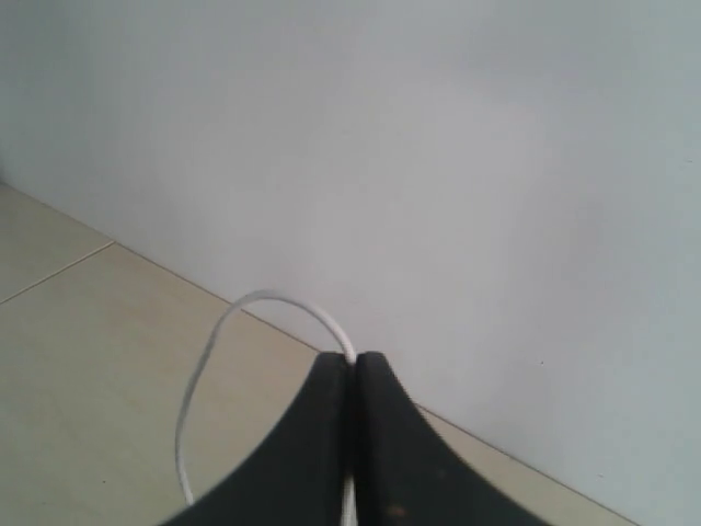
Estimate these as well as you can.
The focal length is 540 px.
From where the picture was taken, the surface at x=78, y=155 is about 95.2 centimetres away.
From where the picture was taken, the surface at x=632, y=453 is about 55.7 centimetres away.
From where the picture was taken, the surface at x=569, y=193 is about 46.7 centimetres away.
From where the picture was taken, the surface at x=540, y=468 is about 64.6 centimetres away.
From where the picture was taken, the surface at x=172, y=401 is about 72.7 centimetres away.
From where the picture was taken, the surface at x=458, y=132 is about 50.0 centimetres away.
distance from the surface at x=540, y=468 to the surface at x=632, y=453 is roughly 12.1 centimetres
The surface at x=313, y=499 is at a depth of 6.6 centimetres.
